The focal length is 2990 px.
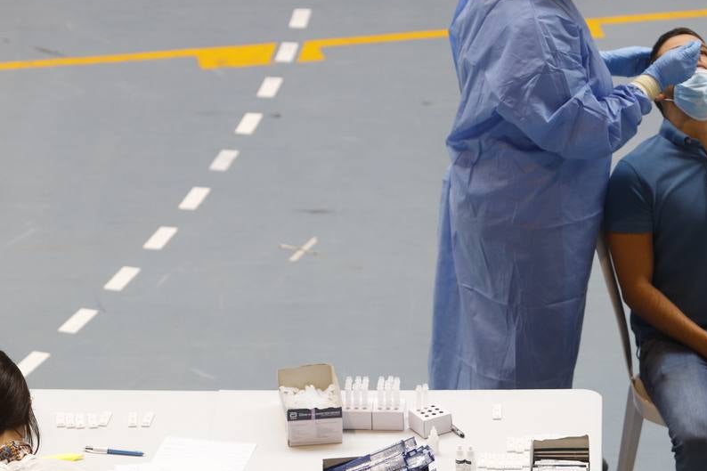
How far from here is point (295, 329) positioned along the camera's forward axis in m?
11.3

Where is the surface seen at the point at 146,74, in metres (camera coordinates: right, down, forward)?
(-0.99, -0.77, 14.40)

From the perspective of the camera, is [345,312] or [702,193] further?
[345,312]

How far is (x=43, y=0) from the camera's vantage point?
15.7m

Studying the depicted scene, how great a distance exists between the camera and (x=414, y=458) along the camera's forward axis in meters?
7.01

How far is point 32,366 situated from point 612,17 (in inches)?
199

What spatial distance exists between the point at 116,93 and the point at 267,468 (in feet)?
22.5

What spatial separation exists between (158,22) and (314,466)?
8.05 m

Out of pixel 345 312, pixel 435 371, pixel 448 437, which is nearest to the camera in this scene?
pixel 448 437

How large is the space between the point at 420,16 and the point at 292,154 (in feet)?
7.34

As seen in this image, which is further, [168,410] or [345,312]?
[345,312]

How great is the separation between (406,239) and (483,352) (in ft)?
10.4

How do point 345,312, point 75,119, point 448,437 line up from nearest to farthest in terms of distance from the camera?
1. point 448,437
2. point 345,312
3. point 75,119

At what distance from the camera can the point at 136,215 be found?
12553mm

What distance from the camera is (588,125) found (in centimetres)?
829

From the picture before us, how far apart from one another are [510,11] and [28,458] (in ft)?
9.07

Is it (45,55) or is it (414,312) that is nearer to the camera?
(414,312)

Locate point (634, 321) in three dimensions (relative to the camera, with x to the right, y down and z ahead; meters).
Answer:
(0.86, 0.26, 9.12)

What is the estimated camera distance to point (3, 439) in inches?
258

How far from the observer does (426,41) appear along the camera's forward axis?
14924 millimetres

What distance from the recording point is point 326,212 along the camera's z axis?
12.6 metres

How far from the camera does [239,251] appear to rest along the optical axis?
12.2 m

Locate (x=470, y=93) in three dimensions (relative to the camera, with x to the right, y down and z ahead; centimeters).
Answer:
(34, -41, 868)
